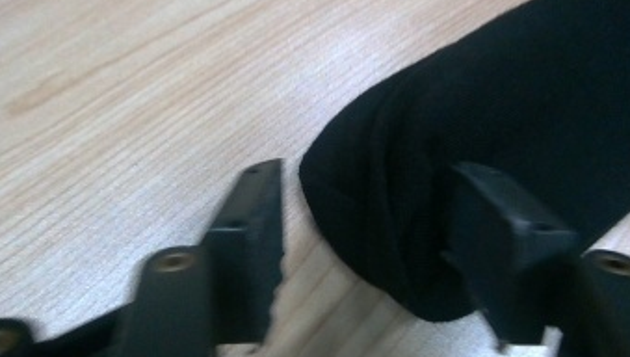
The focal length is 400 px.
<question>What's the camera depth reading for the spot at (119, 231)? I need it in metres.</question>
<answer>0.12 m</answer>
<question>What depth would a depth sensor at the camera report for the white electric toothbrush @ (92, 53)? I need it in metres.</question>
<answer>I can't find the white electric toothbrush in this picture.</answer>
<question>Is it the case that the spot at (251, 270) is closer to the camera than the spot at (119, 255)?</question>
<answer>Yes</answer>
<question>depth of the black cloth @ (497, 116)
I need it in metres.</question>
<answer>0.11 m</answer>
